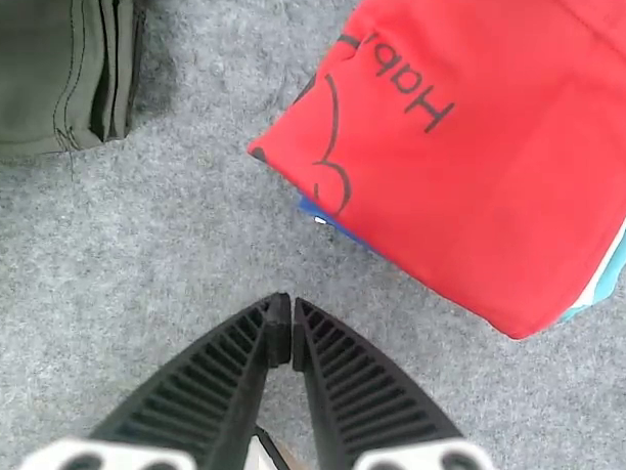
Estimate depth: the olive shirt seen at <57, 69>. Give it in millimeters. ~240 mm.
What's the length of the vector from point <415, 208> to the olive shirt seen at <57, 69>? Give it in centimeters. ~19.5 cm.
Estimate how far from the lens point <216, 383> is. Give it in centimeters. ~9.6 cm.
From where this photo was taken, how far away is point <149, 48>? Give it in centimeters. ~24.4 cm.
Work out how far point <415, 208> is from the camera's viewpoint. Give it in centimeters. ~19.3 cm.
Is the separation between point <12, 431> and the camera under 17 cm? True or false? False.
